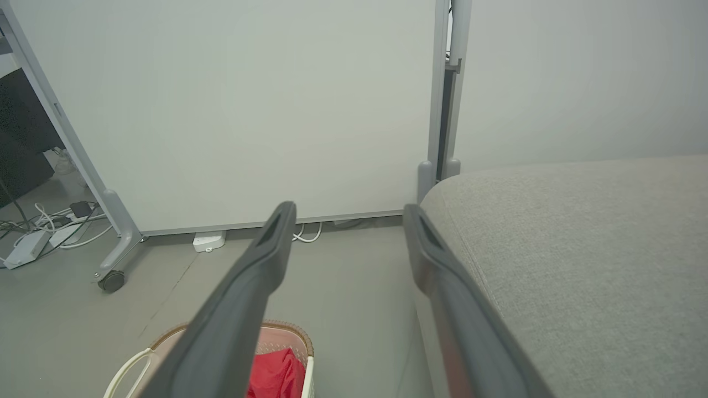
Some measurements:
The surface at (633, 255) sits 25.5 cm from the camera.
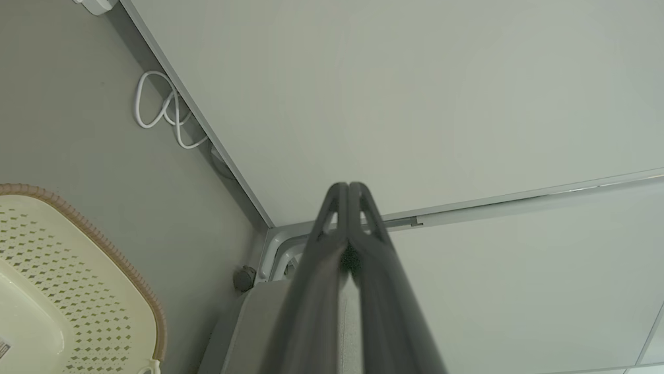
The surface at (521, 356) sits 135.2 cm from the camera.
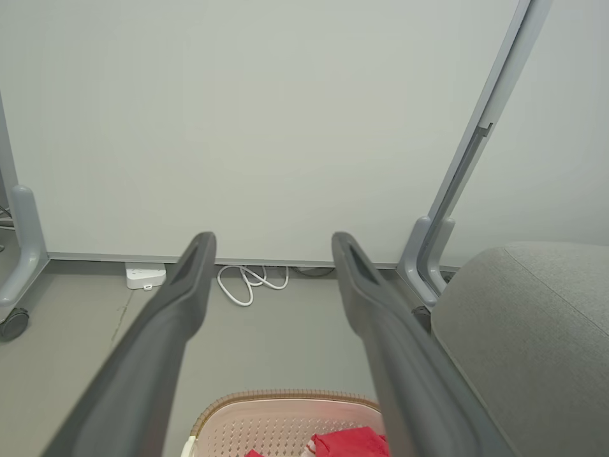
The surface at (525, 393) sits 46.5 cm from the camera.
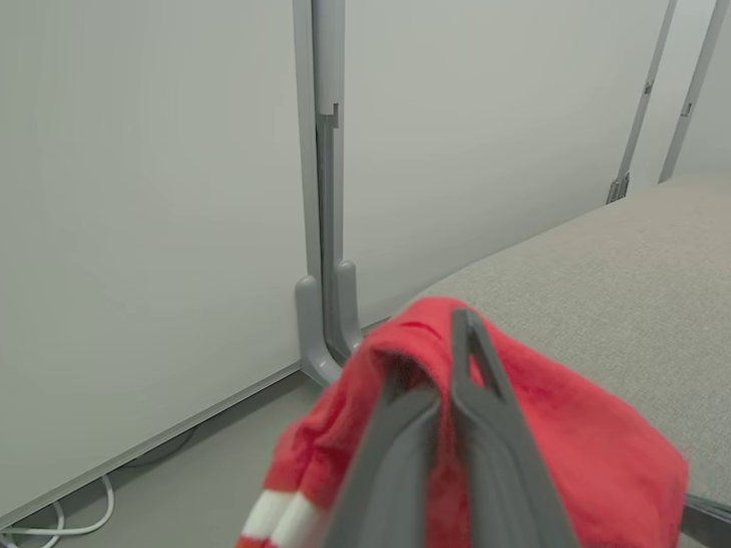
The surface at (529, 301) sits 54.0 cm from the camera.
